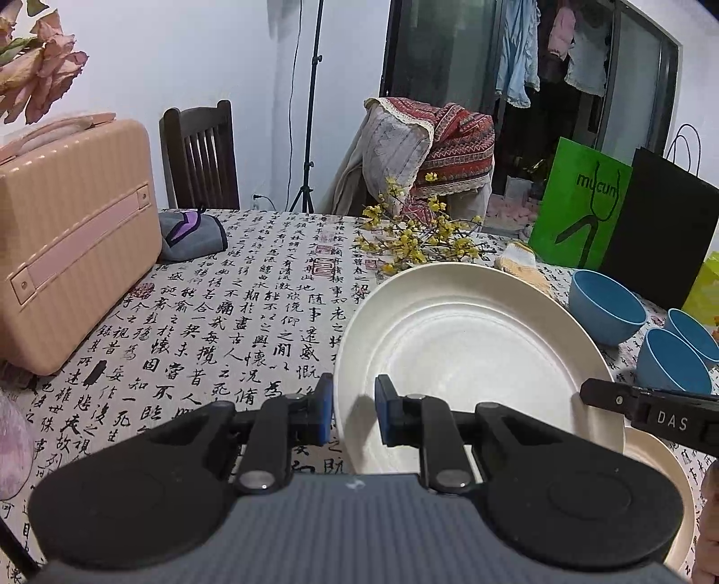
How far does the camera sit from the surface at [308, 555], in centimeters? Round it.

Approximately 4cm

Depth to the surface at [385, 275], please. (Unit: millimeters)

Approximately 530mm

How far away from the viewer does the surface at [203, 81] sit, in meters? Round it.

Approximately 0.82m

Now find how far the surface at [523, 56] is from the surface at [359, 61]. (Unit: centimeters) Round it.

Approximately 150cm

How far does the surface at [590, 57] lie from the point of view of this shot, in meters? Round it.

Approximately 1.86m

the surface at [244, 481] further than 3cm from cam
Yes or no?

Yes

